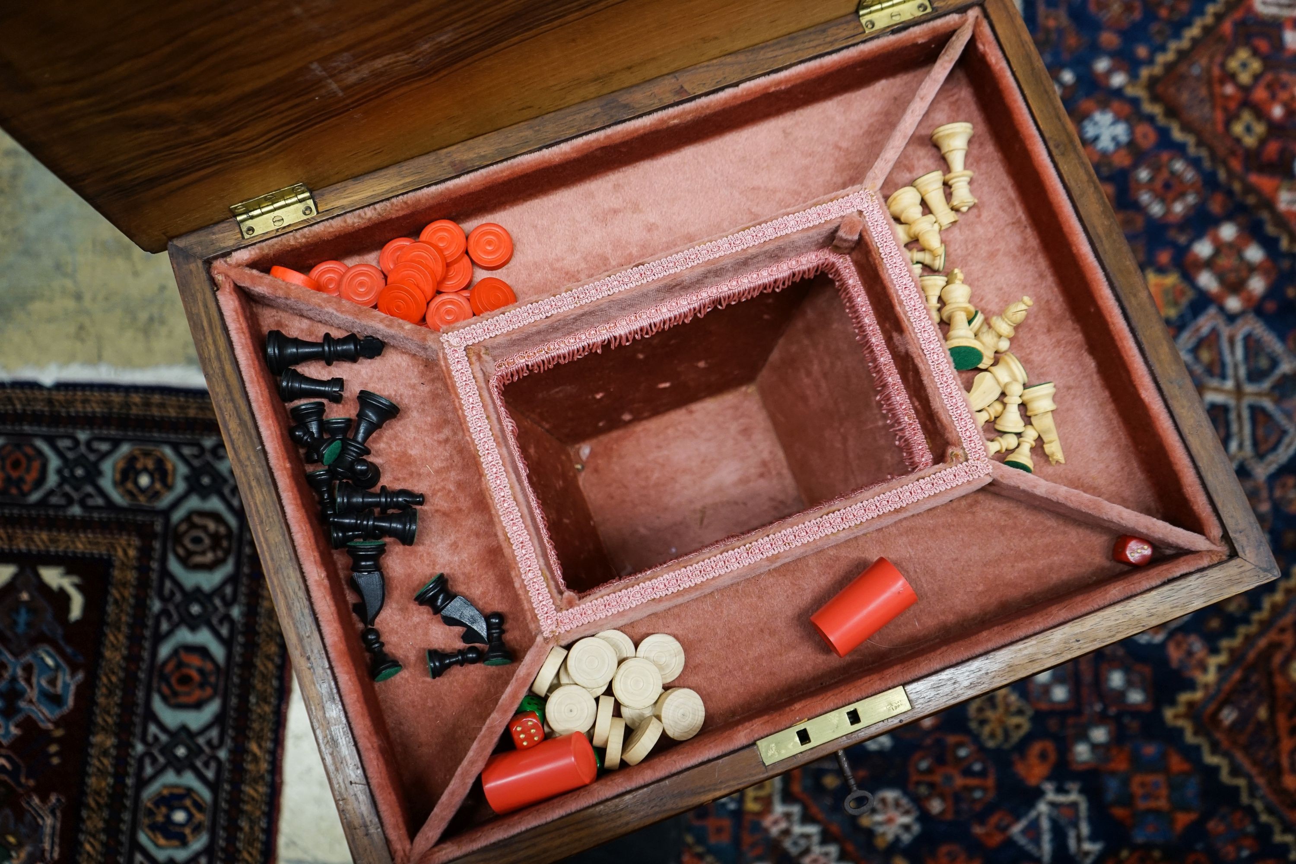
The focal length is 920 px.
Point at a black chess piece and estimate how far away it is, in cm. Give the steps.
Location: (318, 350)
Endpoints: (266, 353), (381, 346)
Apparent size = sqrt((381 - 266)**2 + (353 - 346)**2) = 115 px
Actual size ~ 5.9 cm
Depth = focal length * actual size / apparent size = 920 * 5.9 / 115 = 47.2 cm
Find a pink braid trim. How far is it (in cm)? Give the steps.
Location: (773, 539)
Endpoints: (489, 481), (936, 337)
Apparent size = sqrt((936 - 489)**2 + (481 - 337)**2) = 470 px
Actual size ~ 23.1 cm
Depth = focal length * actual size / apparent size = 920 * 23.1 / 470 = 45.2 cm
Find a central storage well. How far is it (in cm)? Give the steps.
Location: (703, 429)
Endpoints: (532, 487), (889, 363)
Apparent size = sqrt((889 - 532)**2 + (487 - 363)**2) = 378 px
Actual size ~ 23.9 cm
Depth = focal length * actual size / apparent size = 920 * 23.9 / 378 = 58.2 cm
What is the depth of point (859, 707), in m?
0.425
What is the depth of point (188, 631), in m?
0.695
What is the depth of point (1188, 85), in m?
0.744
